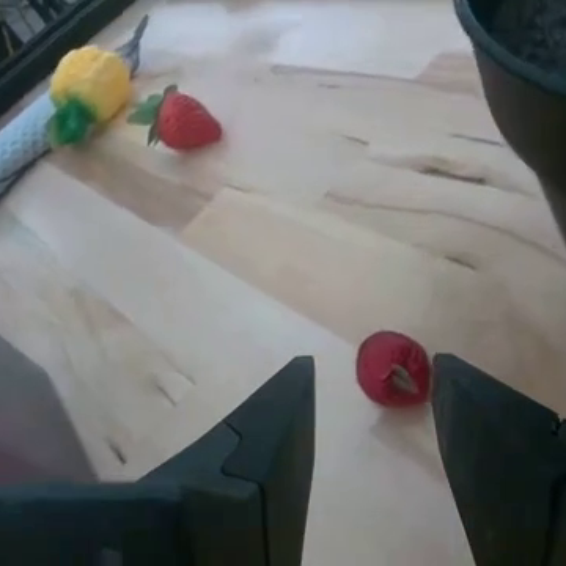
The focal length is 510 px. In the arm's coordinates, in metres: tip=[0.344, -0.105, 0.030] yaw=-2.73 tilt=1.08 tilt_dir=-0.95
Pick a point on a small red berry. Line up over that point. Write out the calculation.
Small red berry: at (392, 362)
Where the gripper would land: (425, 450)
Gap right in the picture ≈ -0.004 m
Gap up in the picture ≈ 0.021 m
Picture right, in the arm's axes = (cos(yaw), sin(yaw)) = (cos(-2.73), sin(-2.73)) = (-0.916, -0.400)
Picture up, in the arm's axes = (-sin(yaw), cos(yaw)) = (0.400, -0.916)
Move = gap right * picture right + gap up * picture up = -0.004 * (-0.916, -0.400) + 0.021 * (0.400, -0.916) = (0.012, -0.018) m
Target = tip + move = (0.344, -0.105) + (0.012, -0.018) = (0.356, -0.123) m
Length of the move = sqrt(0.012^2 + (-0.018)^2) = 0.022 m
Lined up already (within 0.02 m)? 0.022 >= 0.02, so no
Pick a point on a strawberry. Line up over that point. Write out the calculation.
Strawberry: at (186, 126)
Where the gripper would land: (425, 450)
Gap right in the picture ≈ -0.107 m
Gap up in the picture ≈ 0.193 m
Picture right, in the arm's axes = (cos(yaw), sin(yaw)) = (cos(-2.73), sin(-2.73)) = (-0.916, -0.400)
Picture up, in the arm's axes = (-sin(yaw), cos(yaw)) = (0.400, -0.916)
Move = gap right * picture right + gap up * picture up = -0.107 * (-0.916, -0.400) + 0.193 * (0.400, -0.916) = (0.175, -0.134) m
Target = tip + move = (0.344, -0.105) + (0.175, -0.134) = (0.519, -0.239) m
Length of the move = sqrt(0.175^2 + (-0.134)^2) = 0.220 m
Lined up already (within 0.02 m)? 0.220 >= 0.02, so no
